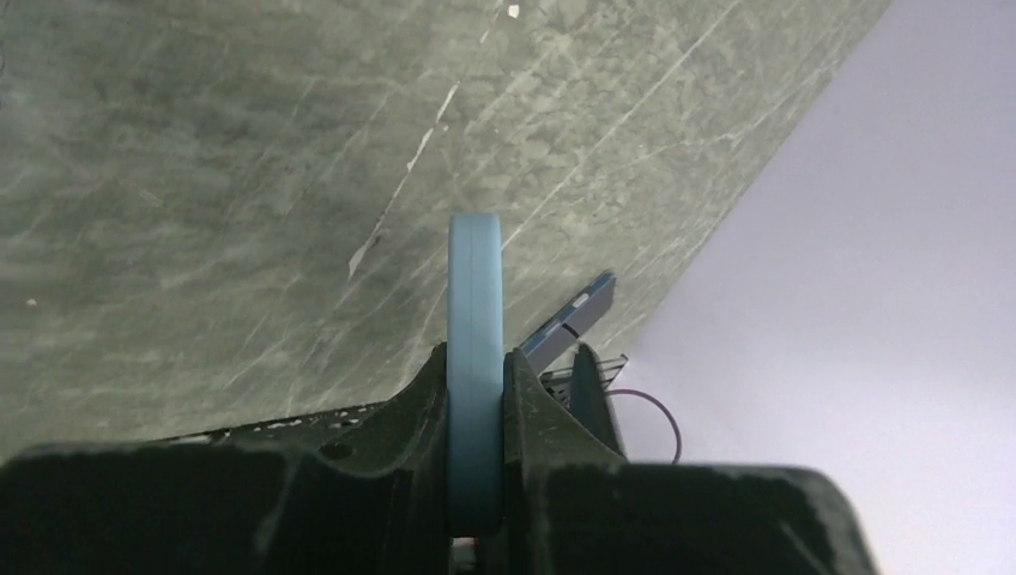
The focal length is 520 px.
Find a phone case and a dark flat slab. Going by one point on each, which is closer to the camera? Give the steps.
Phone case: at (476, 347), depth ~ 10.5 cm
Dark flat slab: at (576, 321), depth ~ 53.0 cm
Depths: 10.5 < 53.0
Closer to the camera: phone case
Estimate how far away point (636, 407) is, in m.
0.83
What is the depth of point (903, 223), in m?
0.66
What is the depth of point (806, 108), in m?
0.67
